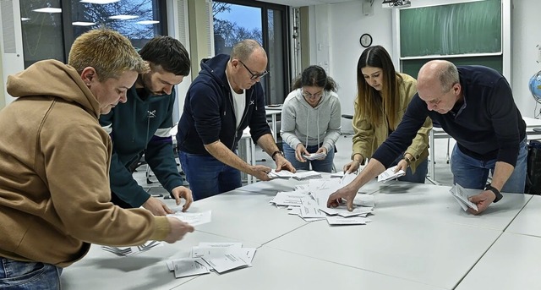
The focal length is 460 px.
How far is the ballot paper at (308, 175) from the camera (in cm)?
260.9
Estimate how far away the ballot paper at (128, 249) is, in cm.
152.9
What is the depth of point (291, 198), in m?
2.158
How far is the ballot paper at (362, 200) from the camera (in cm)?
210.3
